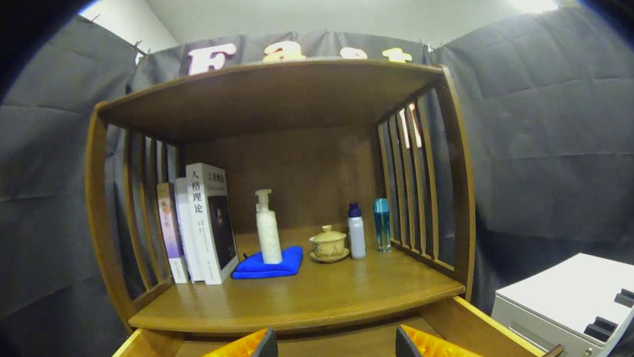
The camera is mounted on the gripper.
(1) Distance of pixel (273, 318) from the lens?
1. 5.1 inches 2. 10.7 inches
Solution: 2
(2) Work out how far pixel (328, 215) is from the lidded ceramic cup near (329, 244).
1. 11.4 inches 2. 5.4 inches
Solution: 2
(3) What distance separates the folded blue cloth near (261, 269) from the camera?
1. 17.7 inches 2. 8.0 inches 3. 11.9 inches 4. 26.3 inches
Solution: 1
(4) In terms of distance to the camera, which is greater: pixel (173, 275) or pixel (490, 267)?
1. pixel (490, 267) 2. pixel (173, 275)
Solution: 1
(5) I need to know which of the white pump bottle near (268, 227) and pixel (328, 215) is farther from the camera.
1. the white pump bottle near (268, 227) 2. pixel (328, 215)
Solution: 2
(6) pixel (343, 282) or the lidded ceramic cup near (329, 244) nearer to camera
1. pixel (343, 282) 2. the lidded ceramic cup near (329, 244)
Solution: 1
